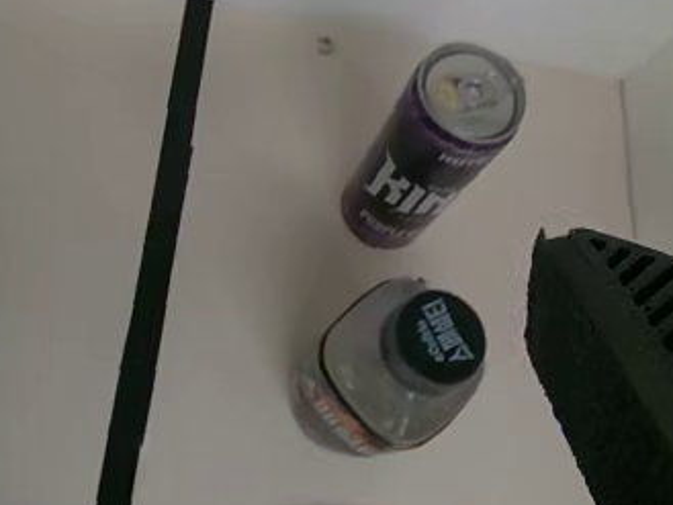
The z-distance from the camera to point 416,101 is 37.4 cm.
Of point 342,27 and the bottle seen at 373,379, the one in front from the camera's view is the bottle seen at 373,379.
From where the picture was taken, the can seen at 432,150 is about 38.2 cm away.
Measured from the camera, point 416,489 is 46.5 cm away.
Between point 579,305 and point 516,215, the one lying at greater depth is point 516,215.
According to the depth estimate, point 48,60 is 49.5 cm from the camera.
